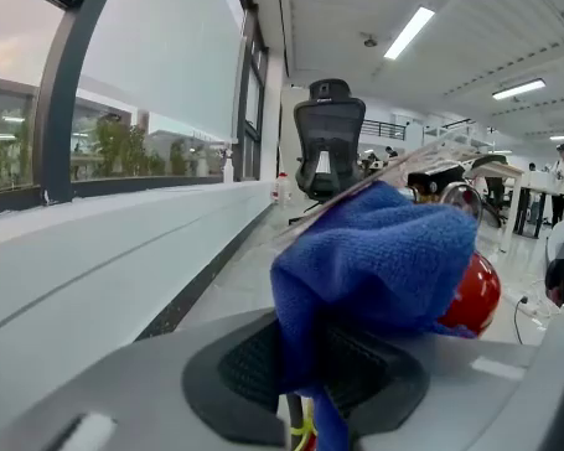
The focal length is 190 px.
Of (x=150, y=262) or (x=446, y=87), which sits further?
(x=446, y=87)

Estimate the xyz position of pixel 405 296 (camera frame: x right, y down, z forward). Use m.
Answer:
(0.050, 0.030, 0.064)

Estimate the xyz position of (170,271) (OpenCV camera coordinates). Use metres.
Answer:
(-0.326, 0.137, 0.503)

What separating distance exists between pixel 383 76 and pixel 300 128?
3536 millimetres

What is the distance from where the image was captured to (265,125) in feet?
8.693

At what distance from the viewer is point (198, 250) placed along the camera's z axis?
67.6cm

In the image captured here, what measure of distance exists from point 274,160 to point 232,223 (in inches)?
78.26

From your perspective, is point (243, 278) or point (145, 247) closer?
point (145, 247)

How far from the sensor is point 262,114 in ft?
8.538

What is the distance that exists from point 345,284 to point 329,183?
1257 millimetres

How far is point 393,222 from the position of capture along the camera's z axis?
0.080 meters

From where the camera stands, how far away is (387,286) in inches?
2.70

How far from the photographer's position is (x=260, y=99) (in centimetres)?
250.4

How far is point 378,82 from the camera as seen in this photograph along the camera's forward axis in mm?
3203

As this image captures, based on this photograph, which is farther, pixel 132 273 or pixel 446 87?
pixel 446 87

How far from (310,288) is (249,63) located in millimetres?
2458

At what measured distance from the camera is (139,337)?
354mm

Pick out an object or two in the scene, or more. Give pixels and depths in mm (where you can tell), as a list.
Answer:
- extinguisher (475,291)
- cloth (379,264): 69 mm
